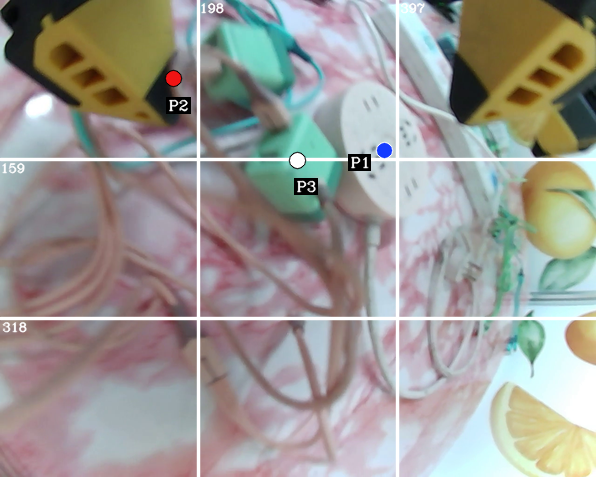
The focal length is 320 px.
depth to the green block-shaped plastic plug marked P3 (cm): 13.6
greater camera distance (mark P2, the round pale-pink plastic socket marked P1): round pale-pink plastic socket marked P1
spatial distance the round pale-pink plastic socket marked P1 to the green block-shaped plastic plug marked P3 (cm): 8.4
